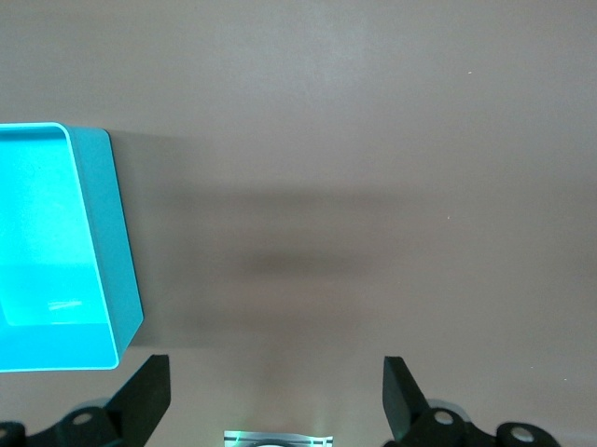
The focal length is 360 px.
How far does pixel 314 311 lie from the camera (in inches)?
22.40

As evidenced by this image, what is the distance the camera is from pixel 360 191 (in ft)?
1.67

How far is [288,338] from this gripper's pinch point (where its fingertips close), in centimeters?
43.7

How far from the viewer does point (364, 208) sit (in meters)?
0.52

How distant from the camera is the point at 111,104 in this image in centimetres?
48.0

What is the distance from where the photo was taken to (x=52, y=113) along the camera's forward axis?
48.5 centimetres

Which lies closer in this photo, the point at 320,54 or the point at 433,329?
the point at 320,54

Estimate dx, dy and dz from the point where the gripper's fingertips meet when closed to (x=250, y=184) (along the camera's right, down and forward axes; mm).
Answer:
(-61, -122, 345)

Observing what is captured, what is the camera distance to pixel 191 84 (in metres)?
0.47

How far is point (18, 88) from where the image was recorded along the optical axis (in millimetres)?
476

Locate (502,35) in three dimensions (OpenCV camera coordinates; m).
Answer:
(0.251, -0.240, 0.447)

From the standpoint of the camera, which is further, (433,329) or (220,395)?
(220,395)

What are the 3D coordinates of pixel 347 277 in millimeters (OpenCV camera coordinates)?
(70, 75, 550)

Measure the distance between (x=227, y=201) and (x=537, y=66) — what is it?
0.45 meters

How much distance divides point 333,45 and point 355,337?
1.412ft

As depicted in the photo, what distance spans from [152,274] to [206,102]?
271 mm

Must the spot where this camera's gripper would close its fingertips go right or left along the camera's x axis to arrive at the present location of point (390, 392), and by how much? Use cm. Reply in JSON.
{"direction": "right", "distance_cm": 4.5}

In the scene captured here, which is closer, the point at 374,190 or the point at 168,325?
the point at 374,190

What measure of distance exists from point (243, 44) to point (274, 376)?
50.9 cm

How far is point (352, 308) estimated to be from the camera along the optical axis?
0.57 m

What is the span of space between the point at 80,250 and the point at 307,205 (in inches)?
13.83

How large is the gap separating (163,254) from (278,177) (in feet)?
0.69

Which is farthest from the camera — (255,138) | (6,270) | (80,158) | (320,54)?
(6,270)

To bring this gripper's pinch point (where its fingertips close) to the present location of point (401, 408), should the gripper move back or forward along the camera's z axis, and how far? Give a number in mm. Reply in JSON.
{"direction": "back", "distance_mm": 42}

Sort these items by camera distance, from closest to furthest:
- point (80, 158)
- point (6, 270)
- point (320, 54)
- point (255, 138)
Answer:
point (80, 158), point (320, 54), point (255, 138), point (6, 270)

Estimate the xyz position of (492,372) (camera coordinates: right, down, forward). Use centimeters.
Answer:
(31.8, 24.3, 59.8)

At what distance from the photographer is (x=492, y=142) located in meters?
0.49
